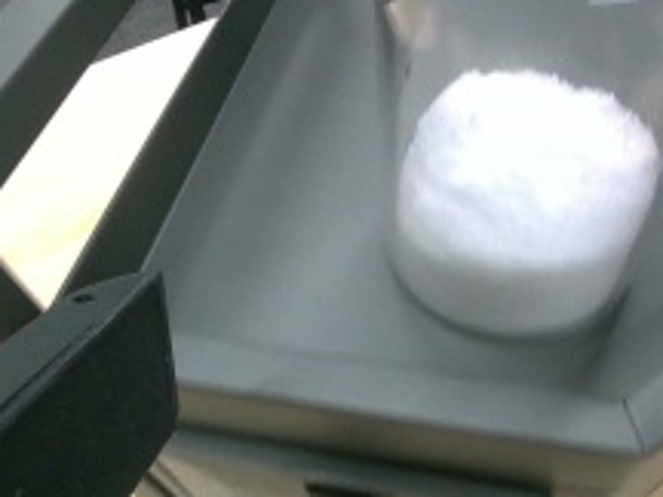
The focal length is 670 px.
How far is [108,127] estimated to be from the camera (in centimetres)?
36.0

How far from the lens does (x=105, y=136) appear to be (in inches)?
14.00

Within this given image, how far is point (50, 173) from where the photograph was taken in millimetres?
341

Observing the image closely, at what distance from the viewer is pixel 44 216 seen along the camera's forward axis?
1.061ft

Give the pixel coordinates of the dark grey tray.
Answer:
(268,234)

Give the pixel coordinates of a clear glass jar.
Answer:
(529, 115)
